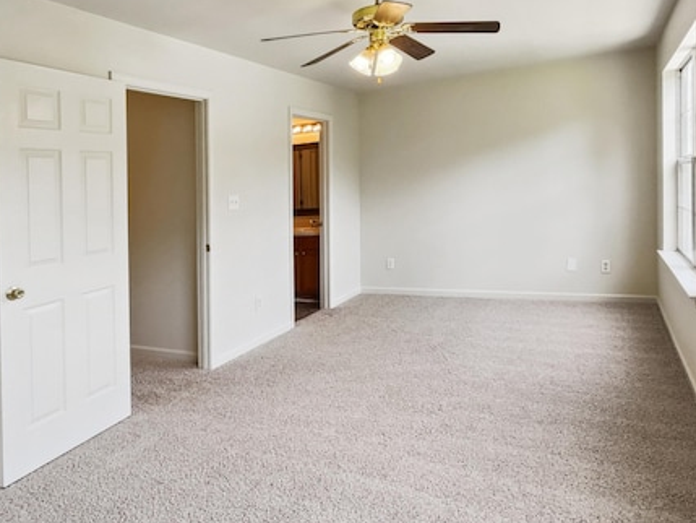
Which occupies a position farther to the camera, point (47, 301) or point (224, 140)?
point (224, 140)

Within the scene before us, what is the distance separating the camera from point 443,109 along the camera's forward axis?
288 inches

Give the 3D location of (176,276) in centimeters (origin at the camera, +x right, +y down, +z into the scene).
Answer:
(-139, 13, 503)

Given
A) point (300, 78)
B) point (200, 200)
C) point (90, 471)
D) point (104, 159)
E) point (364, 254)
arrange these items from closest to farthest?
point (90, 471) → point (104, 159) → point (200, 200) → point (300, 78) → point (364, 254)

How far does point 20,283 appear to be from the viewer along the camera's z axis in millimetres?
2991

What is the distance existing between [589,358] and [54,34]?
13.4 ft

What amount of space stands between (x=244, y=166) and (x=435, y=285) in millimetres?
3186

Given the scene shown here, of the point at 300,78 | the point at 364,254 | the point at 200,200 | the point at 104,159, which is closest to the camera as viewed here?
the point at 104,159

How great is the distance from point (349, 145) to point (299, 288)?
1.85 meters

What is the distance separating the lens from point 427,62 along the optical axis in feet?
19.8

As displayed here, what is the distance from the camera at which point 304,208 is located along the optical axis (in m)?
7.86

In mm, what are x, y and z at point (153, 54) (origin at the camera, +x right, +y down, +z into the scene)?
(-1272, -1344, 4186)

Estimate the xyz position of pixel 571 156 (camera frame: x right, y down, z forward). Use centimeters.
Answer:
(241, -112, 677)

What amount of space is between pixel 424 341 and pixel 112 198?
2854mm

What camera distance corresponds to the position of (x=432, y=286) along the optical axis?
7.54 metres

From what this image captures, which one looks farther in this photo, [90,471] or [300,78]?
[300,78]

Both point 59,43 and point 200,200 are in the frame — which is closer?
point 59,43

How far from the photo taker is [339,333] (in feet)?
18.8

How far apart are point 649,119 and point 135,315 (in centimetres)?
531

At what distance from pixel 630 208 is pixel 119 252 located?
5.21m

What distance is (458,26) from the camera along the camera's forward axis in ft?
10.8

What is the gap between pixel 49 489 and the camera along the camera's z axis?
2.77 metres

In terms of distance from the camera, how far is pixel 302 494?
8.58 ft
